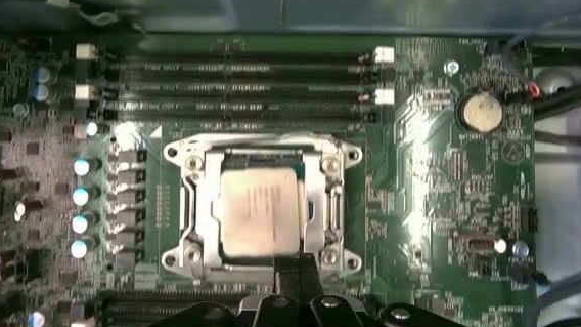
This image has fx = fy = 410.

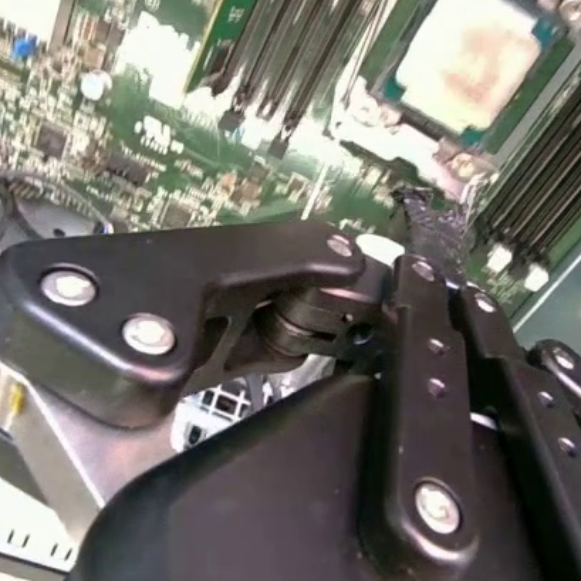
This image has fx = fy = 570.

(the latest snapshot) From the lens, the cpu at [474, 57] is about 207 mm away.
